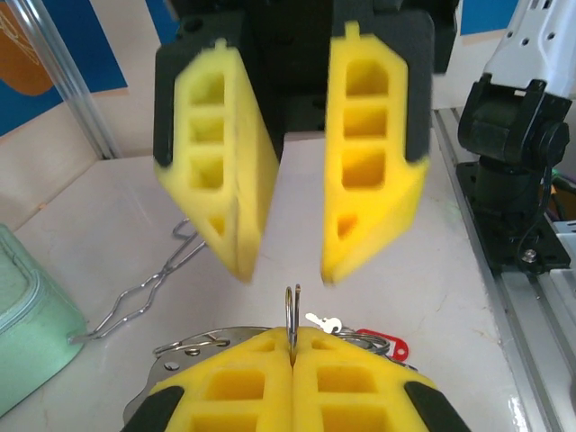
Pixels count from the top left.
**Question:** Is the green case @ x=39, y=315 most distant from the left or right edge of the photo?
**Answer:** right

**Question:** Going to the red-tagged key @ x=400, y=353 and then back again, does the gripper move leftward first, in the camera's view?
**Answer:** no

